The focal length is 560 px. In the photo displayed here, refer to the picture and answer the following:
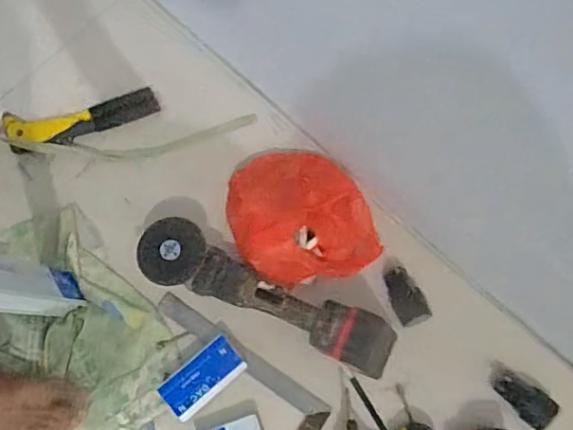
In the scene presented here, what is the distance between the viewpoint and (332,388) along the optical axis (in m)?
0.822

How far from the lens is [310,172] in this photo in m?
0.880

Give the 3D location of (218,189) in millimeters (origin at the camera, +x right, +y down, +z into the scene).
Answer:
(-112, -41, 922)

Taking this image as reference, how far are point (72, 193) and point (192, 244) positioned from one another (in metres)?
0.250

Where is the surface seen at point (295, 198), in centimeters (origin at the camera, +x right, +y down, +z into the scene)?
(1.5, -2.5, 85.9)

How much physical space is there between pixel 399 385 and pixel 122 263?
18.25 inches

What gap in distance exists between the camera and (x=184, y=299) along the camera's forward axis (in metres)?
0.866

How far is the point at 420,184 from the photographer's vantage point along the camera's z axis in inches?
33.78

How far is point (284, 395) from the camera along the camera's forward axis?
2.717 feet

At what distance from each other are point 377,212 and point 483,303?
0.701ft

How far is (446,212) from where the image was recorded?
2.791 feet

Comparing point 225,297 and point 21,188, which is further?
point 21,188

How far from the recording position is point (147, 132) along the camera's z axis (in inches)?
37.44

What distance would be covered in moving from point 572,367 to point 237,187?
570 mm

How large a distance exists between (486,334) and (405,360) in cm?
12.6

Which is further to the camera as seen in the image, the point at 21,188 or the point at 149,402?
the point at 21,188

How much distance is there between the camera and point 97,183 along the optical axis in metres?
0.919

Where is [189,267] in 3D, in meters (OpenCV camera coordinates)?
(-0.139, 0.076, 0.805)

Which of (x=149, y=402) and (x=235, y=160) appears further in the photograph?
(x=235, y=160)

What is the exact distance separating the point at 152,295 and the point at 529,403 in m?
0.570

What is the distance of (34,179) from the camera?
925 millimetres
